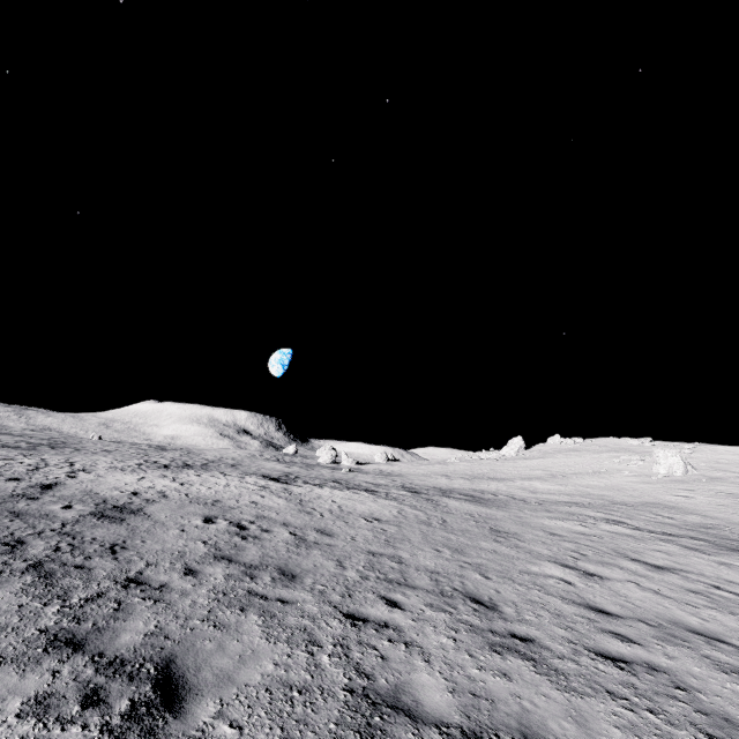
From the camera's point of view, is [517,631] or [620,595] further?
[620,595]

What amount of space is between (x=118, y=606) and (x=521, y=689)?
6003mm

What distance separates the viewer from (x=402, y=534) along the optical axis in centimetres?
1302

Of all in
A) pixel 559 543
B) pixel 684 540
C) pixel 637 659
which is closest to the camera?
pixel 637 659

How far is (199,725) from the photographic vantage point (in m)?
3.59

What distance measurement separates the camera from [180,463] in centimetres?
3328

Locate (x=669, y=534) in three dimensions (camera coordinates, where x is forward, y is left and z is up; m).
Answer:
(16.31, -13.23, -7.26)

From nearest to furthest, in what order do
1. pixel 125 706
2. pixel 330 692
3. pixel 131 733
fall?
1. pixel 131 733
2. pixel 125 706
3. pixel 330 692

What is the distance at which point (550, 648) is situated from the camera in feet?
19.7

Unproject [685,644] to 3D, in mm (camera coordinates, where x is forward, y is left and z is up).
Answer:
(6586, -5629, -4909)

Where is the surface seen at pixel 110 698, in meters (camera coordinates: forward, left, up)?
(3.82, 2.68, -3.39)

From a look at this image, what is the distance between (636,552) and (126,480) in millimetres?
22676

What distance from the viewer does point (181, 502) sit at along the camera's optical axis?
14.6m

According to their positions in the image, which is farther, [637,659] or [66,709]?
[637,659]

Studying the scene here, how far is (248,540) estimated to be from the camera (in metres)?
10.3

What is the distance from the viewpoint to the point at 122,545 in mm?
8766

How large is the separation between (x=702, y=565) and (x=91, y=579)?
16884 millimetres

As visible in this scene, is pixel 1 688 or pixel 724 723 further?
pixel 724 723

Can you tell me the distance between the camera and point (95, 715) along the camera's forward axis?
3.57m

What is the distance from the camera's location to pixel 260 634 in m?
5.45

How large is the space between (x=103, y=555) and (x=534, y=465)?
46.5m

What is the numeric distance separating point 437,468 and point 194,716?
166ft

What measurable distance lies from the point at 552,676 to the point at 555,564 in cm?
657
